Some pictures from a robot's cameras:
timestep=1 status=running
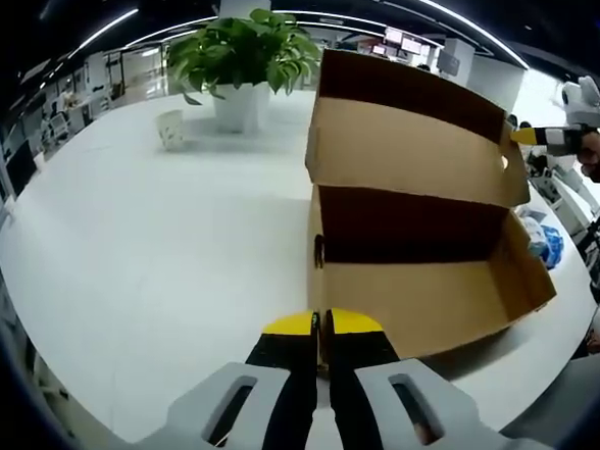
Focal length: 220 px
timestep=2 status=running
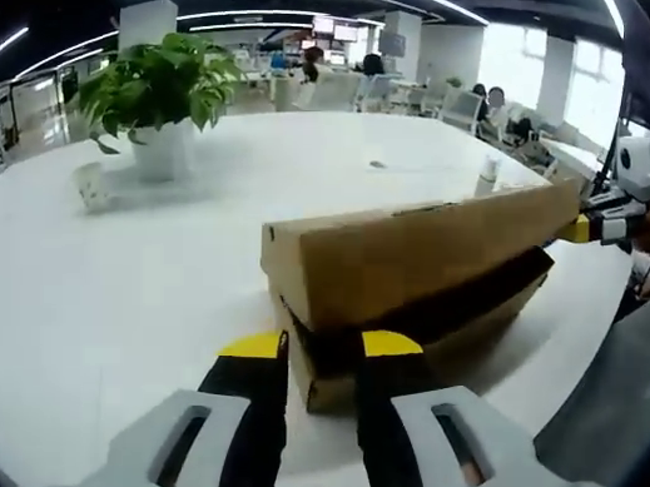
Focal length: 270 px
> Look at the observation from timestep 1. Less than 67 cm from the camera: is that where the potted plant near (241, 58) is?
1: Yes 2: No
1
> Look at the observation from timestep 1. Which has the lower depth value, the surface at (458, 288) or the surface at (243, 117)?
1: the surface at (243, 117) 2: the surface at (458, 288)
2
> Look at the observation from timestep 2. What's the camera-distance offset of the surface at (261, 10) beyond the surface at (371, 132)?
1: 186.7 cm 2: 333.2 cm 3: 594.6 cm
2
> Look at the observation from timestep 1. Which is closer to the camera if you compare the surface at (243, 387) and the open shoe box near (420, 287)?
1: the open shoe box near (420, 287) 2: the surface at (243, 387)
2
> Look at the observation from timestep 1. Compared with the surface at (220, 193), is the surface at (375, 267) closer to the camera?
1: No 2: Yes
2
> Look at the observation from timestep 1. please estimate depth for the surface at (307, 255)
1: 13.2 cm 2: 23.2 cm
2
